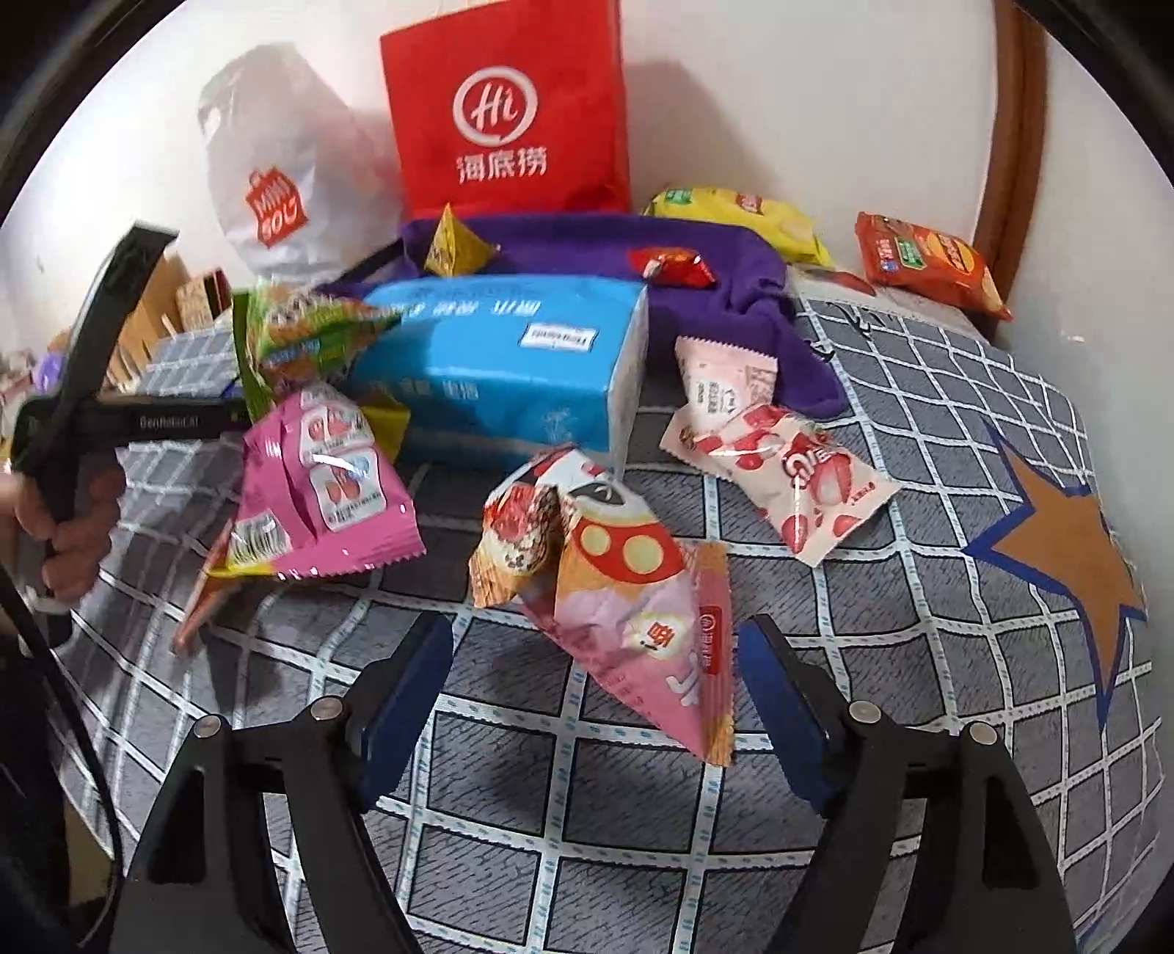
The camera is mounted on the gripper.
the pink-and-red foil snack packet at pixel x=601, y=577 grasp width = 3.9 centimetres
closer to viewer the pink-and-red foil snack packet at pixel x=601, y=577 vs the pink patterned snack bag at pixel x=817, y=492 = The pink-and-red foil snack packet
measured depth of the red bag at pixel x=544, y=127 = 30.3 centimetres
